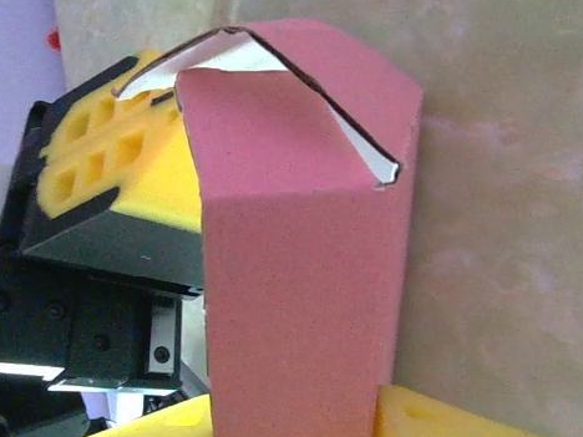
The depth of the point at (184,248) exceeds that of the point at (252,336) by 6.0 cm.
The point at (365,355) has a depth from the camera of 7.3 cm.
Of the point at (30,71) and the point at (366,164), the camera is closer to the point at (366,164).
